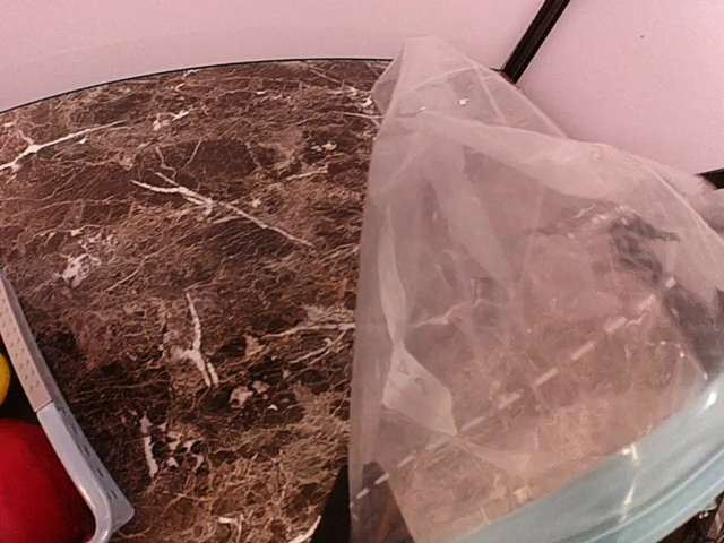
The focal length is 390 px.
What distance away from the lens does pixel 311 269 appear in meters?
0.301

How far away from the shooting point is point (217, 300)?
0.266 metres

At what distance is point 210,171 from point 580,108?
64.8 centimetres

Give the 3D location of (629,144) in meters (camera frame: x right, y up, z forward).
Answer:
(0.478, 0.222, 0.526)

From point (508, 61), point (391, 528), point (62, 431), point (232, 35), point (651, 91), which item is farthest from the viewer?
point (508, 61)

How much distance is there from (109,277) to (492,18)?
0.686 metres

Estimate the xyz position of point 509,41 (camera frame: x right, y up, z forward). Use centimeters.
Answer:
(30.1, 44.4, 61.2)

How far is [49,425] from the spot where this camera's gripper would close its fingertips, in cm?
13.9

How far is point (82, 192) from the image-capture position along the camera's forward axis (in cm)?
27.3

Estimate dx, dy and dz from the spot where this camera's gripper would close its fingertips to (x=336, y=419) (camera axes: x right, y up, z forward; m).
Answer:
(-0.013, -0.044, 0.155)

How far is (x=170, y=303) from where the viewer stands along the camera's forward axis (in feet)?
0.832

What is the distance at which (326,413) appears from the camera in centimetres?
24.8

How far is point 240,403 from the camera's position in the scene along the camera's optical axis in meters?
0.235

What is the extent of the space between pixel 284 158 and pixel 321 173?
0.038m

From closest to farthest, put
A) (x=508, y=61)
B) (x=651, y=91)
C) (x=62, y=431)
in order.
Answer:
(x=62, y=431), (x=651, y=91), (x=508, y=61)

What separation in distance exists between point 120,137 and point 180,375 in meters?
0.241

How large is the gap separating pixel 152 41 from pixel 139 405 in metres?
0.396

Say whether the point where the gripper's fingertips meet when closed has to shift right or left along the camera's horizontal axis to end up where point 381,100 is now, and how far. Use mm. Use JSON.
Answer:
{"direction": "right", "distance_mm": 33}

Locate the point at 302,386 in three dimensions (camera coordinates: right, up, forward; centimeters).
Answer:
(-3.4, -7.6, 25.3)

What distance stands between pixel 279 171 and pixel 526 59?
60.9cm

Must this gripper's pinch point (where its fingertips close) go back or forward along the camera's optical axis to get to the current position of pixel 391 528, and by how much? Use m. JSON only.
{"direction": "back", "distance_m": 0.030}

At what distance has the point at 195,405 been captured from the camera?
0.739ft

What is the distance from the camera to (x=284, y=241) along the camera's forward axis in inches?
12.09

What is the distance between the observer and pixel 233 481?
8.21 inches

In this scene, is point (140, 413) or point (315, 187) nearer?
point (140, 413)

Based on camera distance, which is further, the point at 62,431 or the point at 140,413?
the point at 140,413

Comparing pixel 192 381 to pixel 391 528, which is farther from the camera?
pixel 192 381
